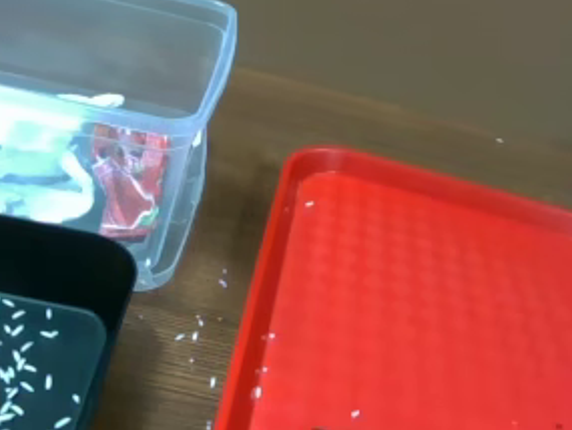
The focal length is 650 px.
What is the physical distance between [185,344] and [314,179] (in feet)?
0.600

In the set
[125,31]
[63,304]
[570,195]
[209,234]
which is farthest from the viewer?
[570,195]

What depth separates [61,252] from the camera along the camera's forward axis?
31.1 cm

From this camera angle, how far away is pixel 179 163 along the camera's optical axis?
31.0 centimetres

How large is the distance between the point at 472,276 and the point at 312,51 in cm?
27.8

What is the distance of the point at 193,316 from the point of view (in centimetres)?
34.4

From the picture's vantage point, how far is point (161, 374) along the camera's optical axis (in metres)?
0.311

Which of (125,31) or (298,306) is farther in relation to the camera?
(125,31)

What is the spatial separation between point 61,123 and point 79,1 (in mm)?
180

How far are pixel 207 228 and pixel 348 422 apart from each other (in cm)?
15.1

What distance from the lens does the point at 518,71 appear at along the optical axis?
600 millimetres

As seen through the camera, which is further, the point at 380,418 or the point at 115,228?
the point at 115,228

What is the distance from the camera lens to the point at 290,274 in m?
0.384

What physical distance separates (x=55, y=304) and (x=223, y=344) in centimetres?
8.4

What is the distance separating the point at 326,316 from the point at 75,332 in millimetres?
131

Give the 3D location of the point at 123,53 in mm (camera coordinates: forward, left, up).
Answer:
(449, 113, 113)

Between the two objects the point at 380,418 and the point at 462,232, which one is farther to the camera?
the point at 462,232

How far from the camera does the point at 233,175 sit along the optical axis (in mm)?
459

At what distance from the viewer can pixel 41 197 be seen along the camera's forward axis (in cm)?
35.9

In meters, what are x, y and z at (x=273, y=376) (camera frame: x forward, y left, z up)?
(0.321, 0.006, -0.077)

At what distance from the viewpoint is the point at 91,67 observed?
0.458 meters

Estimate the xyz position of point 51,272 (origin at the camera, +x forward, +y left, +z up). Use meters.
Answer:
(0.316, 0.112, -0.027)

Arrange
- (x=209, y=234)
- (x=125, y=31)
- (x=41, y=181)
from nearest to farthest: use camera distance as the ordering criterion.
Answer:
(x=41, y=181), (x=209, y=234), (x=125, y=31)
